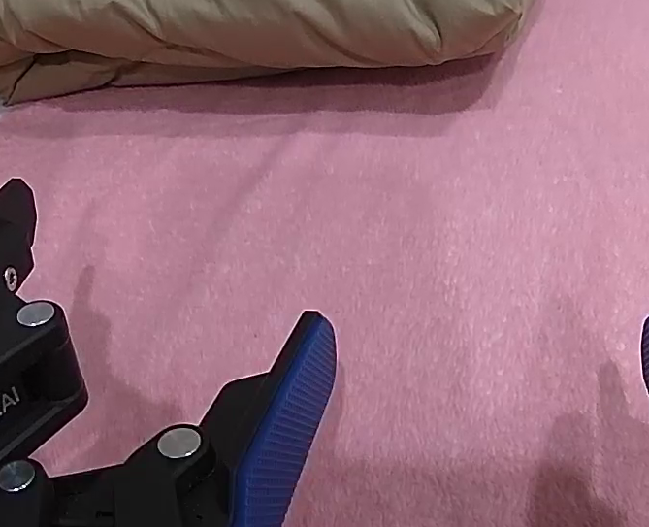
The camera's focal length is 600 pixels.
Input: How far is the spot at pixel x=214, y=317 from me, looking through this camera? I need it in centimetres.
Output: The camera is 16.7 cm from the spot at pixel x=214, y=317.
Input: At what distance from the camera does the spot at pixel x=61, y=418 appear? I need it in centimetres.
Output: Looks like 9.4 cm.
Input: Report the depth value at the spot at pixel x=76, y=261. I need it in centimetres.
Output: It's roughly 19.0 cm from the lens.
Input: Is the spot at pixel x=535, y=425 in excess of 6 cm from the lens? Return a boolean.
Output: True
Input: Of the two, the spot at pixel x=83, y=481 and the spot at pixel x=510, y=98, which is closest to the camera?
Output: The nearer one is the spot at pixel x=83, y=481.
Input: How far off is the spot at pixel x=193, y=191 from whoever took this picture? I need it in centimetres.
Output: Estimated at 20.1 cm.
